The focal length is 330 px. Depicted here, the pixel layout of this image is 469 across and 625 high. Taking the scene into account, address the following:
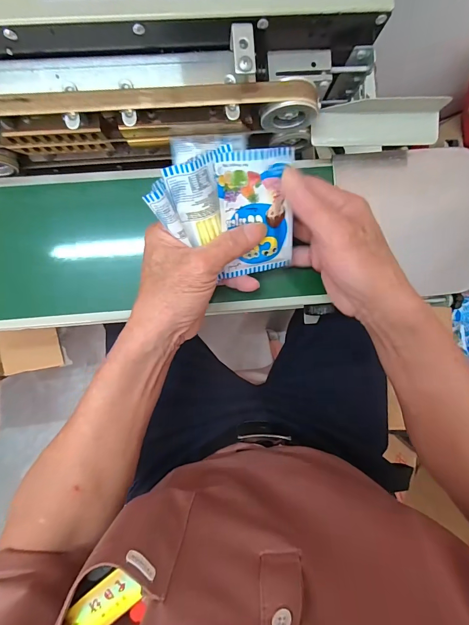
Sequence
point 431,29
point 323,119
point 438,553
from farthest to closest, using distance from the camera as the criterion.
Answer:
point 431,29 > point 323,119 > point 438,553

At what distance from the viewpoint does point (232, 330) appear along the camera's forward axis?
3.400 ft

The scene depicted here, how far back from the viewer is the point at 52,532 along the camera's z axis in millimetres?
264

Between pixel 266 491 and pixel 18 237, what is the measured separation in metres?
0.573

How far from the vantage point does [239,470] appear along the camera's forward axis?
1.067 ft

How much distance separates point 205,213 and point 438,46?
0.886 m

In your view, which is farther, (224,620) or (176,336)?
(176,336)

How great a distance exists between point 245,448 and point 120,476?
0.143 meters

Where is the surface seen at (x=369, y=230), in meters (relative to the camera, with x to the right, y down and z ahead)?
(0.102, -0.062, 0.248)

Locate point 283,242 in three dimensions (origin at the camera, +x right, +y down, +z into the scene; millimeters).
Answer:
(45, -64, 298)

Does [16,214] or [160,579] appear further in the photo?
[16,214]

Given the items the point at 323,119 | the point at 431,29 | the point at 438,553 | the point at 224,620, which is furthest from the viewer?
the point at 431,29

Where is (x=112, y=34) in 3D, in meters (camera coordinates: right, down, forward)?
(-0.091, -0.207, 0.248)

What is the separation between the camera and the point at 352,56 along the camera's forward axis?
276mm

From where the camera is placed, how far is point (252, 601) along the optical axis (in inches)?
7.30

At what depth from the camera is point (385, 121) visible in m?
0.311

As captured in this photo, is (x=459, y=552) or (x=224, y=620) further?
(x=459, y=552)

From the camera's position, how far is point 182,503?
264mm

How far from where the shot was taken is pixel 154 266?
261mm

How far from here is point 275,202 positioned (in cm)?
27.2

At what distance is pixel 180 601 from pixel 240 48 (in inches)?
13.86

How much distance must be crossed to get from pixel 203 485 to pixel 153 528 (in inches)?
2.95

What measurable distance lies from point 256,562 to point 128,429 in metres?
0.144
